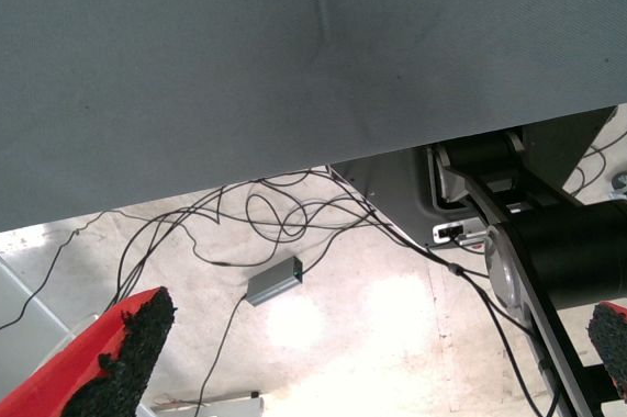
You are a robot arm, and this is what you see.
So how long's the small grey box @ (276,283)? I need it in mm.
around 207 millimetres
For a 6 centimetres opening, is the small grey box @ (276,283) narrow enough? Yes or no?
No
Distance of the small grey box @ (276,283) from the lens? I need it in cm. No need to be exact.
Estimated at 130 centimetres.
